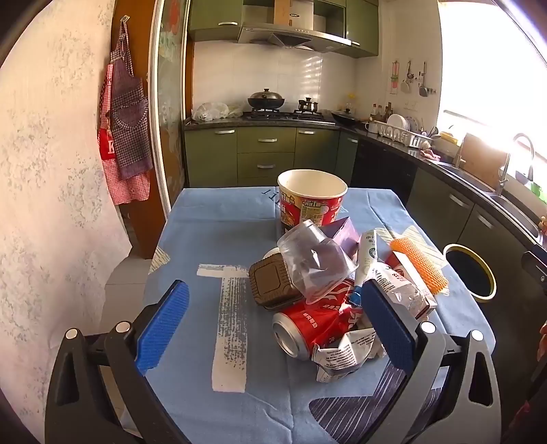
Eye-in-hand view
Say which is nearer to the lens: the blue cloth-covered counter located at (205, 239) or the crushed red aluminium can located at (308, 324).
the crushed red aluminium can
Say which is nearer to the lens: point (115, 223) or point (318, 315).
point (318, 315)
Say which is nearer to the lens: point (311, 319) or point (205, 294).
point (311, 319)
